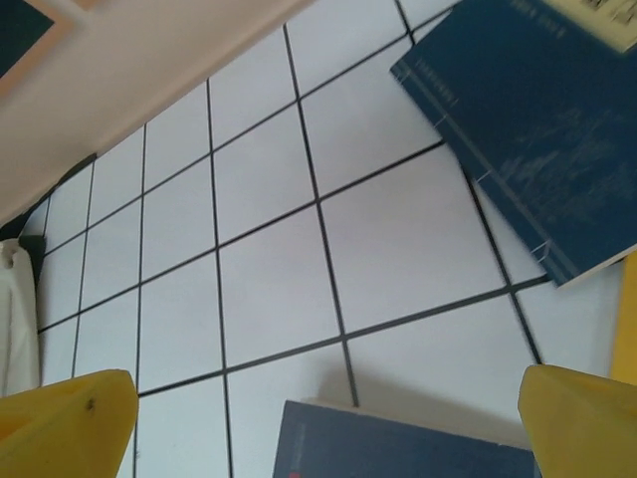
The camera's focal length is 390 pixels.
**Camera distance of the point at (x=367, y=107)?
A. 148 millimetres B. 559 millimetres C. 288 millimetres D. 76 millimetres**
C.

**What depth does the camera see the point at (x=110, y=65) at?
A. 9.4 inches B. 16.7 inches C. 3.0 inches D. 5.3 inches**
B.

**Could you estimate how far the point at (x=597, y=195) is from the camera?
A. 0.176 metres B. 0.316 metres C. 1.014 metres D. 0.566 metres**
A.

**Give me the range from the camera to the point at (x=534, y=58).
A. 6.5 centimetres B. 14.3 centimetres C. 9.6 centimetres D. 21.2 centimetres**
D.

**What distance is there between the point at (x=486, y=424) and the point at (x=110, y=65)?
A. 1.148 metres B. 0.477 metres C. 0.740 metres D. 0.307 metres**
B.

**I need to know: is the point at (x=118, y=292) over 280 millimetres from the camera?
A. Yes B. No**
A.

